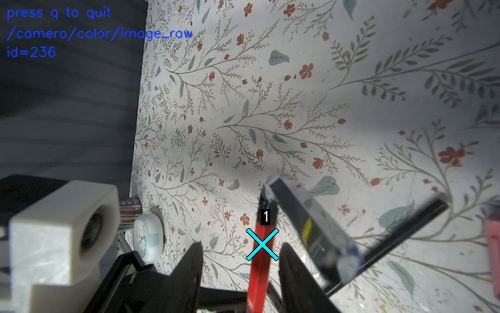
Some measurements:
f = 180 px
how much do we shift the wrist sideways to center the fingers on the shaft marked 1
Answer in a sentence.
Seen from the wrist camera, the shaft marked 1 is offset from the fingertips by 1.2 centimeters to the right.

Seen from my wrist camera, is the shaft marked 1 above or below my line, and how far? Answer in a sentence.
From the hand camera's perspective, the shaft marked 1 is offset from the gripper centerline by 1.1 centimeters up.

